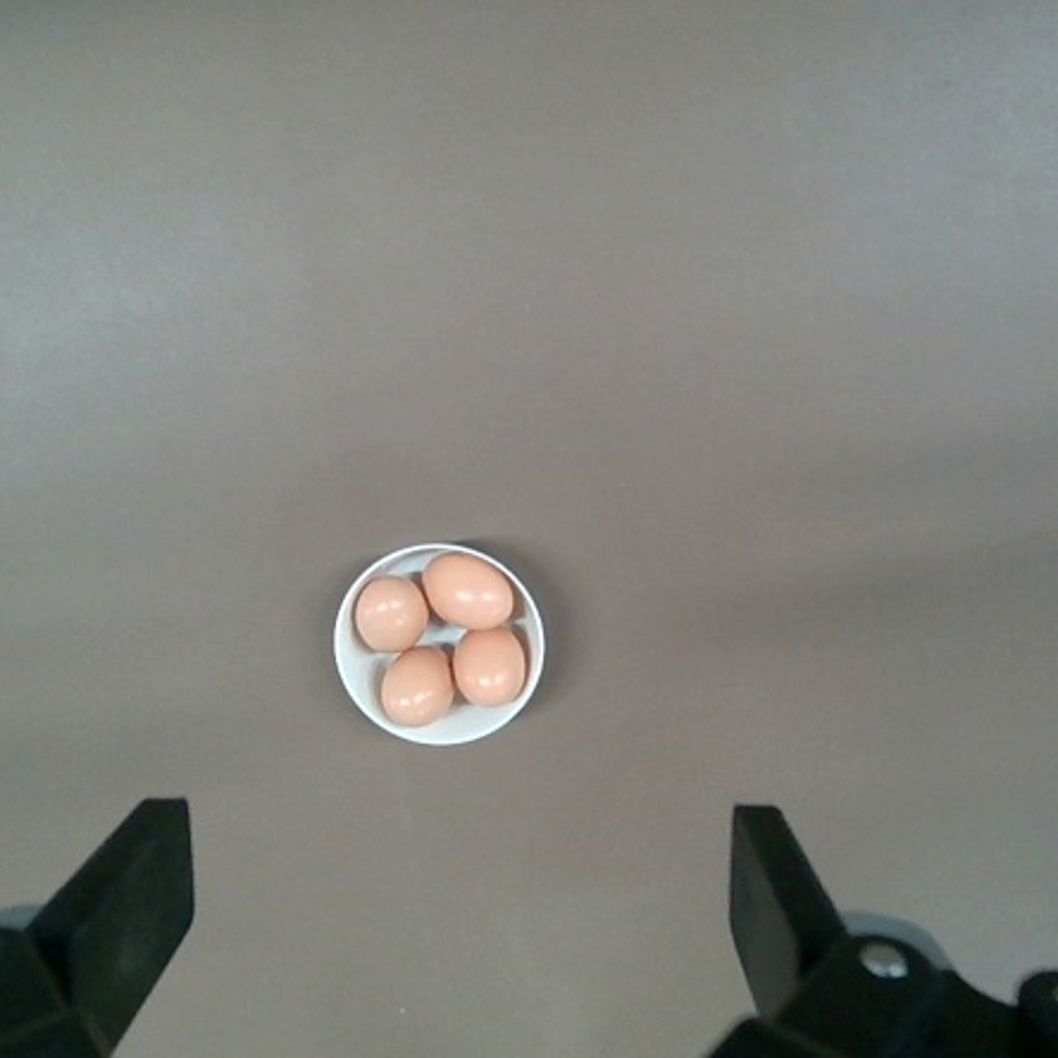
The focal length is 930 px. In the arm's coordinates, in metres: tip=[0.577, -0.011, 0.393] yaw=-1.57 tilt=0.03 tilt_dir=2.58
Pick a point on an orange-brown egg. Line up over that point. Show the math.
Orange-brown egg: pixel (489, 666)
Where the gripper would land: (516, 496)
Offset right in the picture: about -0.015 m
Offset up in the picture: about -0.084 m
Picture right, in the arm's axes = (cos(yaw), sin(yaw)) = (cos(-1.57), sin(-1.57)) = (0.001, -1.000)
Picture up, in the arm's axes = (-sin(yaw), cos(yaw)) = (1.000, 0.001)
Move = offset right * picture right + offset up * picture up = -0.015 * (0.001, -1.000) + (-0.084) * (1.000, 0.001) = (-0.084, 0.015) m
New position = tip + move = (0.577, -0.011) + (-0.084, 0.015) = (0.493, 0.004) m
Length of the move = sqrt((-0.084)^2 + 0.015^2) = 0.085 m
Lined up already (within 0.02 m)? 0.085 >= 0.02, so no
